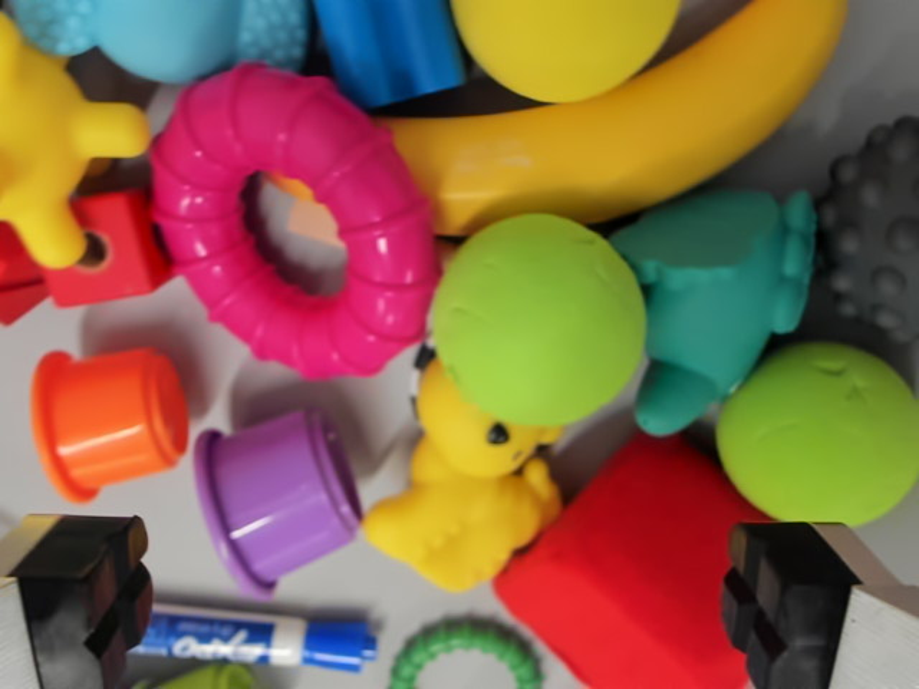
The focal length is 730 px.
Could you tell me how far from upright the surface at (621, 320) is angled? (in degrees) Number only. 51
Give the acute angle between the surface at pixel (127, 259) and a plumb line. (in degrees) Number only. 86
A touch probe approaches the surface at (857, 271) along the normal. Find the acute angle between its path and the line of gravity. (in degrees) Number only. 63
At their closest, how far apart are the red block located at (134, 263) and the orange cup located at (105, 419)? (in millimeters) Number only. 17
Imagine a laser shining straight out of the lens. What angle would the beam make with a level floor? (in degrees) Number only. 73
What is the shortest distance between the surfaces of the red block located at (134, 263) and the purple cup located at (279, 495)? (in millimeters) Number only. 48
